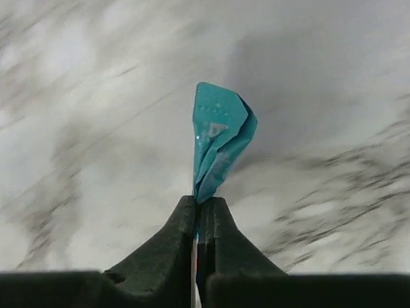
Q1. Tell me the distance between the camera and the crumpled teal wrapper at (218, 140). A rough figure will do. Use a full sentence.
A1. The crumpled teal wrapper at (218, 140) has a depth from the camera of 124 mm.

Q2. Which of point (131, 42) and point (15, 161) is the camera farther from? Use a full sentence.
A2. In terms of distance to the camera, between point (131, 42) and point (15, 161) the larger belongs to point (15, 161).

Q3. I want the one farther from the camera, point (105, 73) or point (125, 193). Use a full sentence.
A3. Of point (105, 73) and point (125, 193), the more distant from the viewpoint is point (125, 193).

